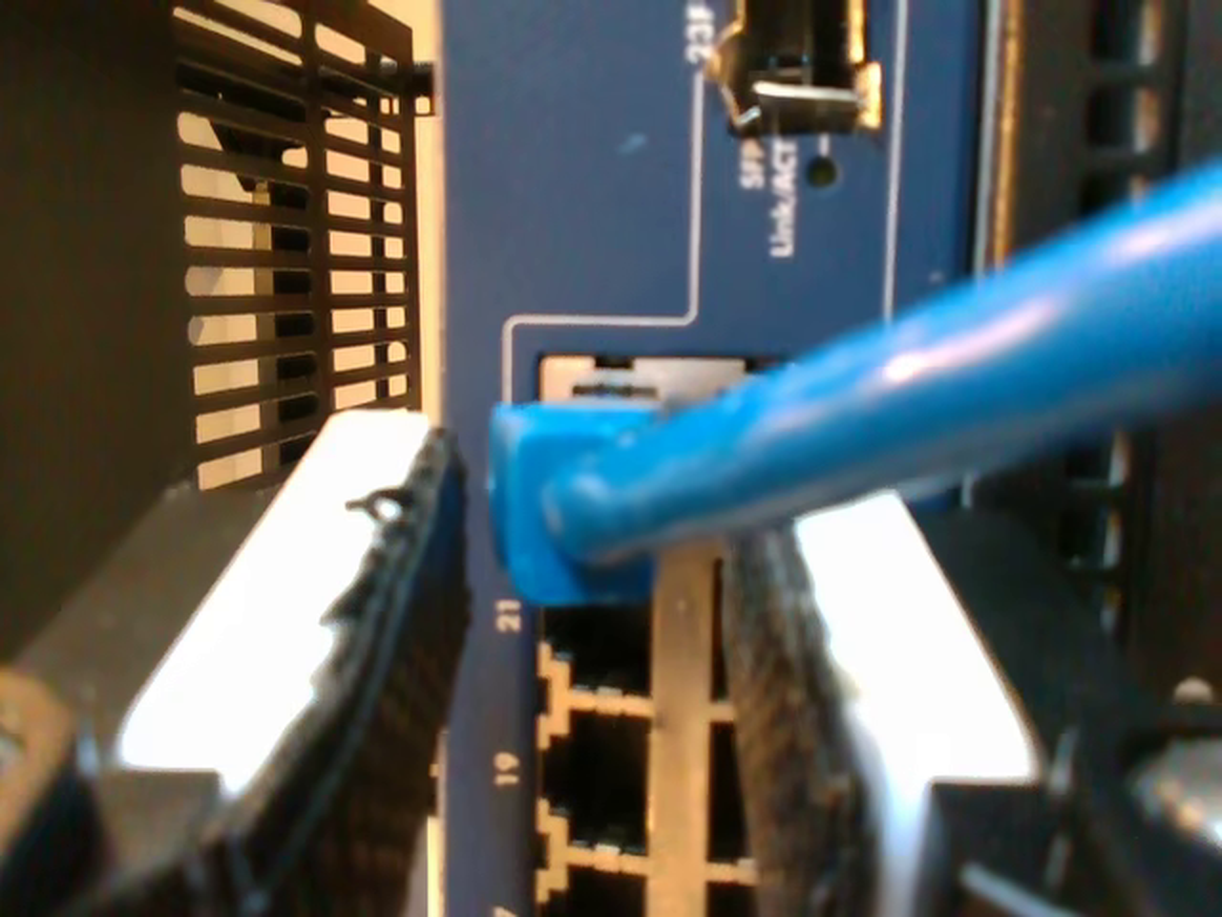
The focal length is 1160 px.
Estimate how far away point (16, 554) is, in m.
0.265
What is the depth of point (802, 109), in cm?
9.0
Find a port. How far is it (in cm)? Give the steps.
Location: (791, 67)
Endpoints: (709, 68), (879, 68)
Span in pixels = 879 - 709 = 170 px
Real span ≈ 1.3 cm
Depth = focal length * real span / span in pixels = 1160 * 1.3 / 170 = 8.9 cm
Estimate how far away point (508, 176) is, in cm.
9.6
